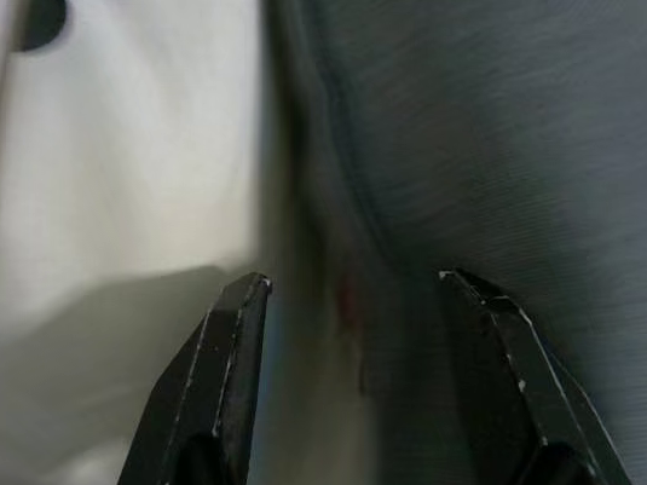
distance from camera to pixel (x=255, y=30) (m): 0.151
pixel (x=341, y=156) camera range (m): 0.129
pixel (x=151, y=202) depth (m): 0.117
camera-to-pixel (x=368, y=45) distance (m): 0.119
